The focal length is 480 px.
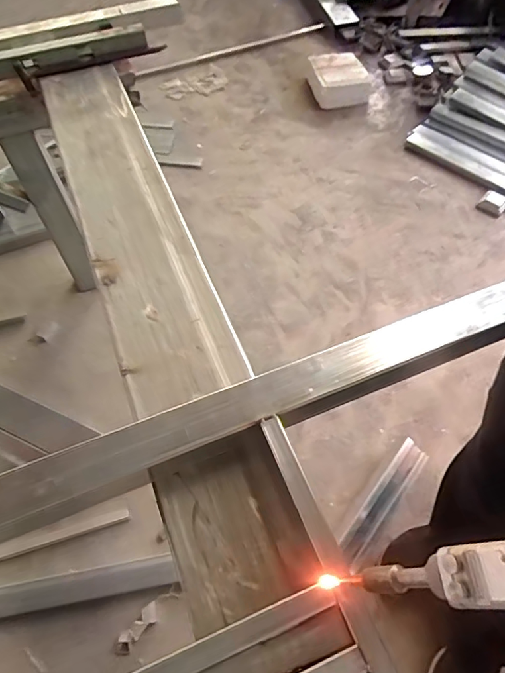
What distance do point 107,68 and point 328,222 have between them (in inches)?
36.30

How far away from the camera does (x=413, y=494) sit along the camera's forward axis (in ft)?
3.745

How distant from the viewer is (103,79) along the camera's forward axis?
934 mm

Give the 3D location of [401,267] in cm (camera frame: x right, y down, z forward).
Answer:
(49.5, -22.9, 157.8)

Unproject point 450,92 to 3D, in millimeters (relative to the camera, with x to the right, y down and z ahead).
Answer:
(812, -1000, 1952)

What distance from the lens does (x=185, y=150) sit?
78.20 inches

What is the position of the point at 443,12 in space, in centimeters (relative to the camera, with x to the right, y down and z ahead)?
(93.8, -159.3, 234.7)

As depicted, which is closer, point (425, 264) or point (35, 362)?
point (35, 362)

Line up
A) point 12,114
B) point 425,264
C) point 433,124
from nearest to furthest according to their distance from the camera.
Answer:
point 12,114 → point 425,264 → point 433,124

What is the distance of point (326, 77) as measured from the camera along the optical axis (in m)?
2.087

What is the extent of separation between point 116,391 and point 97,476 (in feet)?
3.077

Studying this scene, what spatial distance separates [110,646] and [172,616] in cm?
14.8

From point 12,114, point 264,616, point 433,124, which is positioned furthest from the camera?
point 433,124

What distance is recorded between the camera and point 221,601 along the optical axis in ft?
1.432

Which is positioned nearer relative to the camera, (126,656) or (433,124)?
(126,656)

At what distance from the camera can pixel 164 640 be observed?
1.004m

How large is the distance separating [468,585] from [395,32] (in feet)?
8.787

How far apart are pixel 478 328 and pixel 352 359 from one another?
149mm

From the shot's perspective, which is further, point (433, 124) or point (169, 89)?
point (169, 89)

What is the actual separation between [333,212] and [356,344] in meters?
1.291

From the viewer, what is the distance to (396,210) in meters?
1.732

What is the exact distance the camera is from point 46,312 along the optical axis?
152.8 centimetres

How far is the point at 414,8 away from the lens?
2.301 meters
